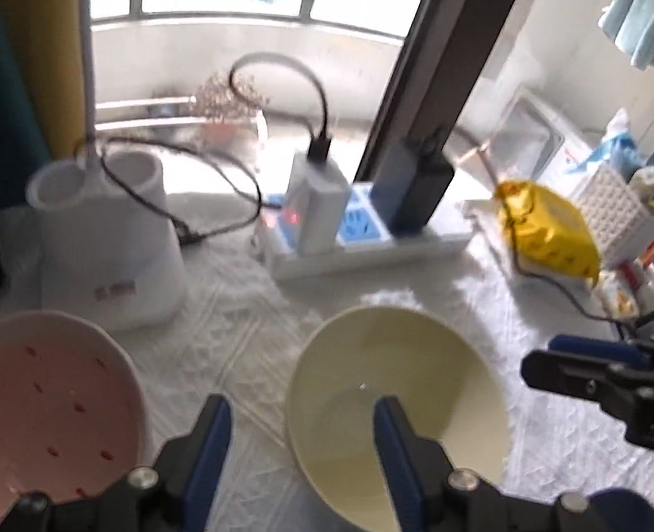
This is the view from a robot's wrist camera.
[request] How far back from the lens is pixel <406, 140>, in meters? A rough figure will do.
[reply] 0.27 meters from the camera.
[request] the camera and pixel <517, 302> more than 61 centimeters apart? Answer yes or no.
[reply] no
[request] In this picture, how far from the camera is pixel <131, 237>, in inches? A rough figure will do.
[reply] Somewhere near 9 inches.
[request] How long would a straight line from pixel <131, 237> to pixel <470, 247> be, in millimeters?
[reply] Roughly 294 millimeters.
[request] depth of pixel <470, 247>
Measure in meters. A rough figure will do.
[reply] The camera is 0.36 meters from pixel <470, 247>.
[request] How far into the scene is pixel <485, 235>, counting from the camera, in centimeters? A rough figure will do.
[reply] The camera is 37 centimeters from pixel <485, 235>.
